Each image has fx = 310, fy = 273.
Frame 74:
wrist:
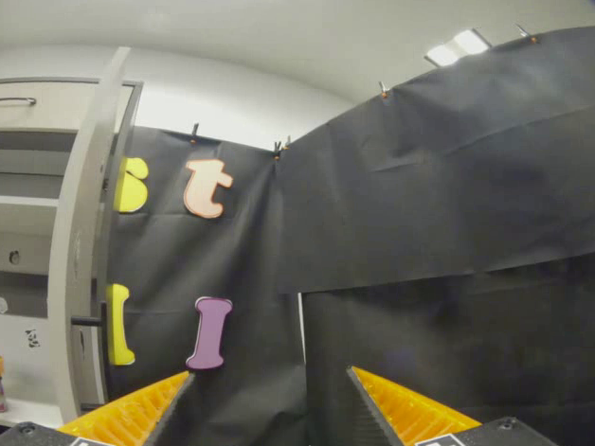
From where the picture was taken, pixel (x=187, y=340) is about 92 cm away.
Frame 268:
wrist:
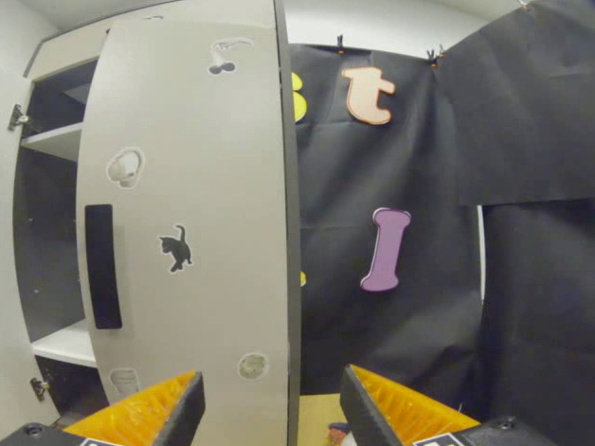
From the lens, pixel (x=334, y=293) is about 95 cm away.
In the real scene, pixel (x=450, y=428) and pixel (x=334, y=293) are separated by 90 cm, point to point.
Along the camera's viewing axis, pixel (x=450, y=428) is 7 cm out.
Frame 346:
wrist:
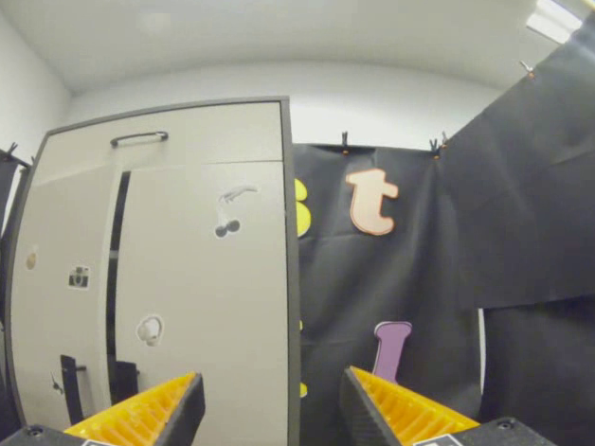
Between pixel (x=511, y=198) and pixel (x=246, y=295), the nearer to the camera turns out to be pixel (x=246, y=295).
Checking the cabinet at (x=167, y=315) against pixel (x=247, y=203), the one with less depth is the cabinet at (x=167, y=315).
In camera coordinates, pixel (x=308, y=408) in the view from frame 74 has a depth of 95 cm.
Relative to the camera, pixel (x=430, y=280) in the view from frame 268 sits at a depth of 97 cm.
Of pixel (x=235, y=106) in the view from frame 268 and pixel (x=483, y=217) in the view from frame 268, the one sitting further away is pixel (x=483, y=217) in the view from frame 268.
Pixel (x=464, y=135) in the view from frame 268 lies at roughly 91 cm from the camera.
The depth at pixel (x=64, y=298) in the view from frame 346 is 37 cm.
